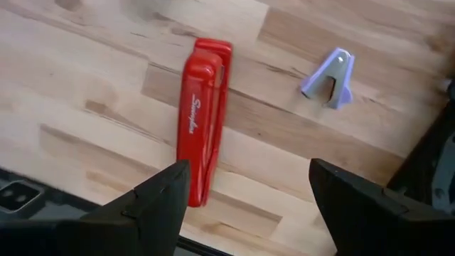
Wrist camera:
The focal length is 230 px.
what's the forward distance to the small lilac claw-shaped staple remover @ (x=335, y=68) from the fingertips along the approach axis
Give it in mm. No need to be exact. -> 135
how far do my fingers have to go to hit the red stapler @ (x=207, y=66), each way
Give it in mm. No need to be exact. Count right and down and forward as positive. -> (-31, -37, +102)
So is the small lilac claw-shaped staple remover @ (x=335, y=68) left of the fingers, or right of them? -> right
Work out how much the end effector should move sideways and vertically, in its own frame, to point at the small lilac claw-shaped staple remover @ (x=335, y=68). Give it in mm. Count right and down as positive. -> (+91, -32)
